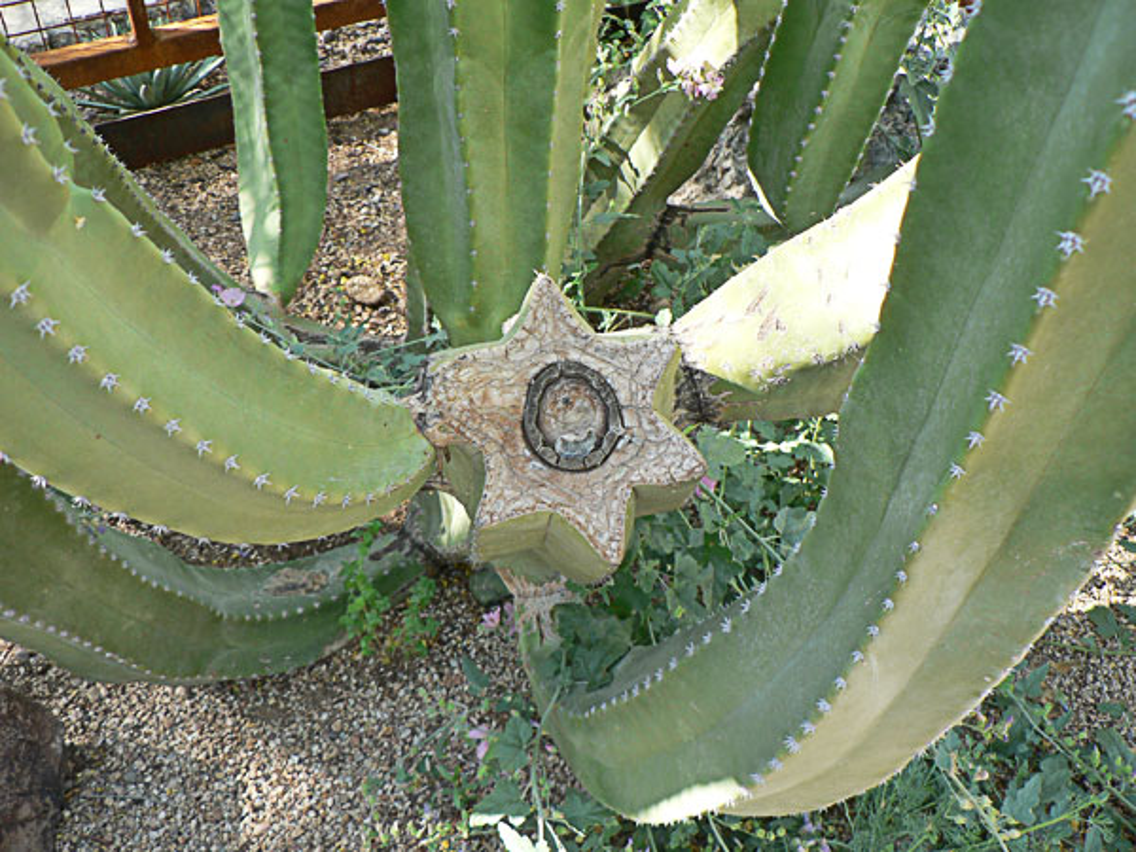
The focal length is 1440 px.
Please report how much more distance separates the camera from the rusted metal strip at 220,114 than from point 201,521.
About 1066 millimeters.

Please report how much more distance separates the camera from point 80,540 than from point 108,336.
About 368 millimeters.

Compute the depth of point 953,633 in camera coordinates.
Roughly 953 millimeters.

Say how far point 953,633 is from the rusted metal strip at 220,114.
About 1513 millimeters.

